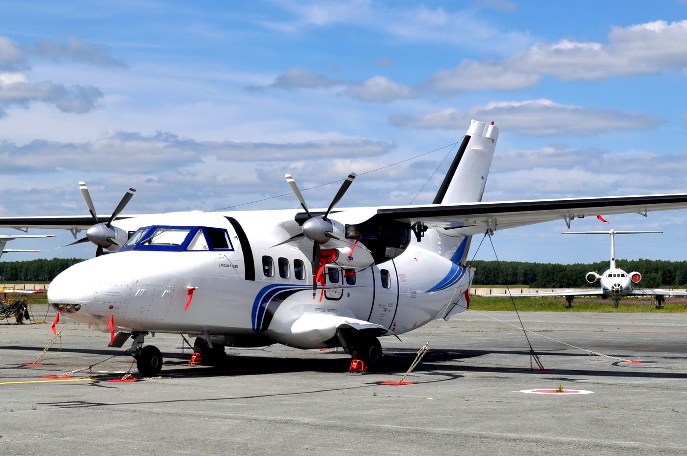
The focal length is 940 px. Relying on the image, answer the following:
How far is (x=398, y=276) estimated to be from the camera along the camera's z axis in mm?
24419

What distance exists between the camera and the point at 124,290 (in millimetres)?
18050

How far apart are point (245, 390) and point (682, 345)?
763 inches

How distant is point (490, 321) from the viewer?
163 ft

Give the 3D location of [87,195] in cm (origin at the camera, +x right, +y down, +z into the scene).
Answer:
(-627, -81, 2301)

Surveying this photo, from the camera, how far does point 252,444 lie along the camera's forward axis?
10.6 metres

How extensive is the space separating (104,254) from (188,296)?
3.66 m

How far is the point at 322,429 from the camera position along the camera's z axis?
38.9 feet

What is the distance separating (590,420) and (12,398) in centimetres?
885

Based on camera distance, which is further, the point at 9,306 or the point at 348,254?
the point at 9,306

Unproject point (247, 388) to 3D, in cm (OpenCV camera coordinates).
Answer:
(-176, 295, 1719)

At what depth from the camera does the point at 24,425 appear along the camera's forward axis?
468 inches

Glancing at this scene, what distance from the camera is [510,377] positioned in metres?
20.0

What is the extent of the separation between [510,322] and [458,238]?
73.8ft

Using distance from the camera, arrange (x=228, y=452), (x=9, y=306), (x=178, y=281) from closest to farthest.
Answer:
(x=228, y=452)
(x=178, y=281)
(x=9, y=306)

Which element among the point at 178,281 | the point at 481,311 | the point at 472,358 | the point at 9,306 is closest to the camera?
the point at 178,281

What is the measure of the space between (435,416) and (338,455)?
11.6 ft

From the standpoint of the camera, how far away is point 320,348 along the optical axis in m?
22.2

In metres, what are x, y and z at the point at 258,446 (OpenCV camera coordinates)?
(-0.95, 2.45, 10.48)

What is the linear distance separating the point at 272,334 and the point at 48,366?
5.31 m

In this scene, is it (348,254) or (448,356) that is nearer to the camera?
(348,254)

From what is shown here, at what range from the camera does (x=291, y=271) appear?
857 inches

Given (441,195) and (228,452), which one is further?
(441,195)
